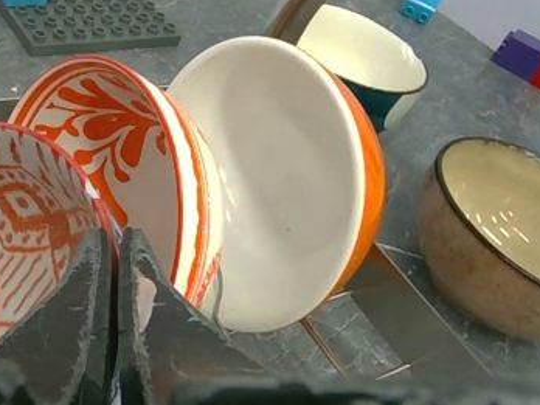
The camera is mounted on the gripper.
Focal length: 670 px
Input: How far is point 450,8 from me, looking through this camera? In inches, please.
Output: 32.7 in
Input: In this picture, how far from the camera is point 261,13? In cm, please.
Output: 61.9 cm
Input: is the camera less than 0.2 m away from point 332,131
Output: No
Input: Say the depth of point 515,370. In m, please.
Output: 0.408 m
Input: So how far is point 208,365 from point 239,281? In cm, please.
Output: 21.1 cm
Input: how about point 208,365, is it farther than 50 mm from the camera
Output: Yes
